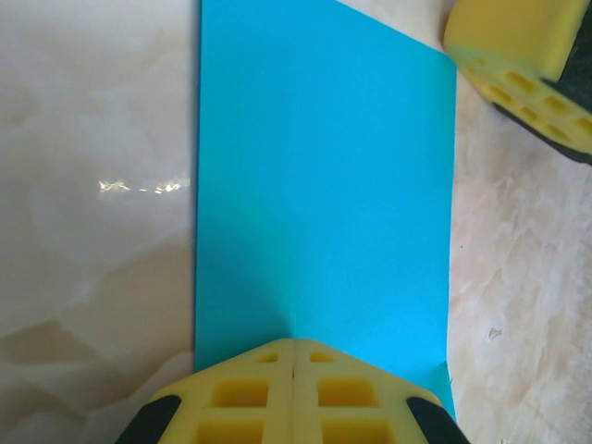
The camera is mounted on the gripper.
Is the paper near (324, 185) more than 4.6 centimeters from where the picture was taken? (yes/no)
yes
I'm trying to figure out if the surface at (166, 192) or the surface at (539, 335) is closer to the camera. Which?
the surface at (166, 192)
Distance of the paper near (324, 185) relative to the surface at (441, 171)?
5.5 centimeters
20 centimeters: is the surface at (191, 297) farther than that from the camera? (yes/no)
no
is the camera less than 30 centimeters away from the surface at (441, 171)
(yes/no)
yes
